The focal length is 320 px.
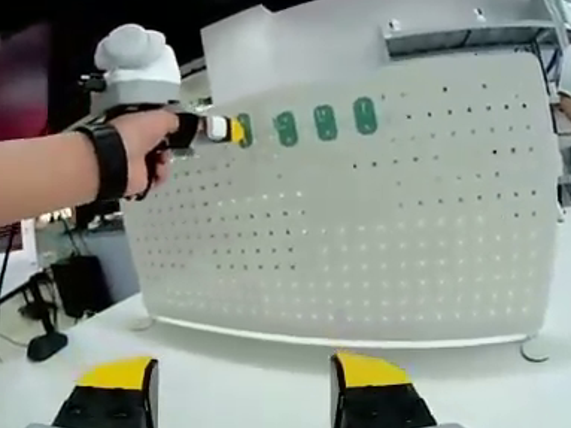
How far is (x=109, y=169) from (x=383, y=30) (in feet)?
7.43

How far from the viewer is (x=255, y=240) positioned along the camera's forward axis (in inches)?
18.06

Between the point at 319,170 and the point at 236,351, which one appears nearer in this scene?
the point at 319,170

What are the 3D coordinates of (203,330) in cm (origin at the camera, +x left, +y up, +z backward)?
(14.6, -21.5, -53.9)

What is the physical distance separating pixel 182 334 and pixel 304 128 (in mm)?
414

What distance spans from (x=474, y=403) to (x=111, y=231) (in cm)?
254.4

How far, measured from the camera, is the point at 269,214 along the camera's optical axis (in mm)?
444

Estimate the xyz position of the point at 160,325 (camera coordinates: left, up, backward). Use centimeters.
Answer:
(24.5, -22.7, -56.8)

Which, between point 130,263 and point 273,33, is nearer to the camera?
point 130,263

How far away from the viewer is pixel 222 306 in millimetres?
512

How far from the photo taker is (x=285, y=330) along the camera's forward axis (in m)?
0.47

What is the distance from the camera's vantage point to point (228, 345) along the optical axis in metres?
0.48

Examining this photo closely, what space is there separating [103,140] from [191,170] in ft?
0.96

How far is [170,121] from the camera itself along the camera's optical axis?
253 mm

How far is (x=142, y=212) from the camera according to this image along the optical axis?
1.775 feet

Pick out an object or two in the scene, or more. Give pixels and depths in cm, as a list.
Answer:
- mounting plate (358,231): 39.8 cm
- white table (255,343): 47.6 cm

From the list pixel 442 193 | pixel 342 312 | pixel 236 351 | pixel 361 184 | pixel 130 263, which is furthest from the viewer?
pixel 130 263

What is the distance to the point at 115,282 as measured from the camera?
90.37 inches
